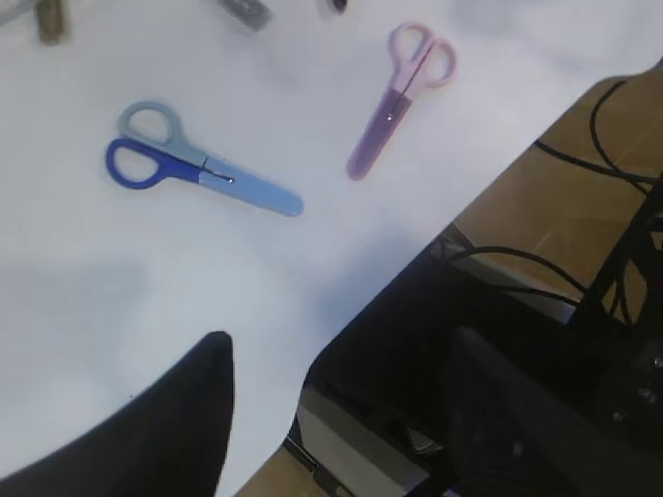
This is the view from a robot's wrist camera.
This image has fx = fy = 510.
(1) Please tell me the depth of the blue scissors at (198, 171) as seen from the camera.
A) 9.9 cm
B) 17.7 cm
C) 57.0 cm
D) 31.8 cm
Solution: D
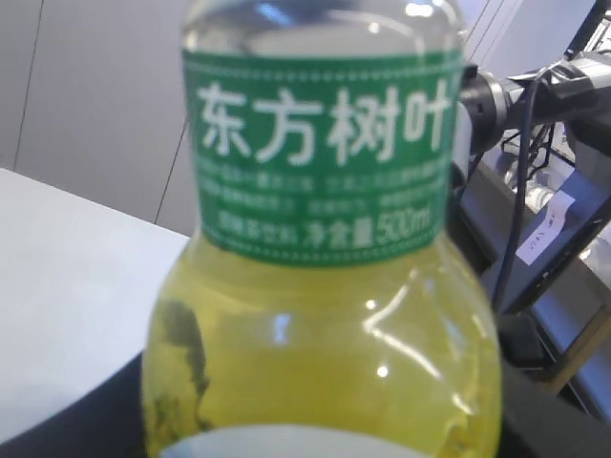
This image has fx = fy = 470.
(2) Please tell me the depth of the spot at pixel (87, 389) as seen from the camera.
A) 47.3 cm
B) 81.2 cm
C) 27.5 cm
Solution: A
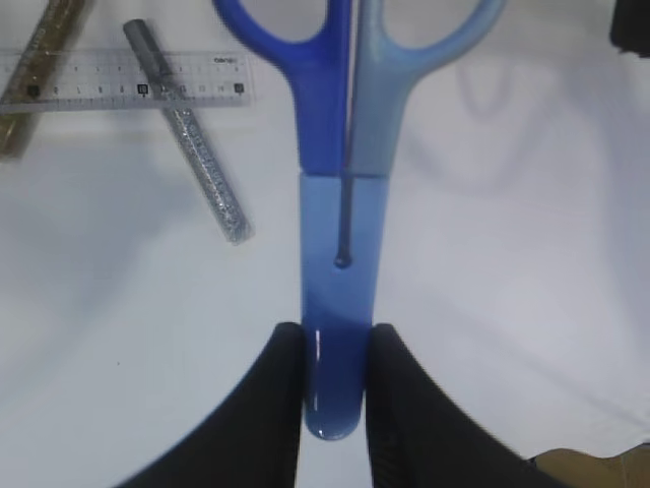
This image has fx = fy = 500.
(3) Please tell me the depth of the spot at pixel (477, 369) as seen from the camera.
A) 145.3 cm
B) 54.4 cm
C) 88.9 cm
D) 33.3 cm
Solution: D
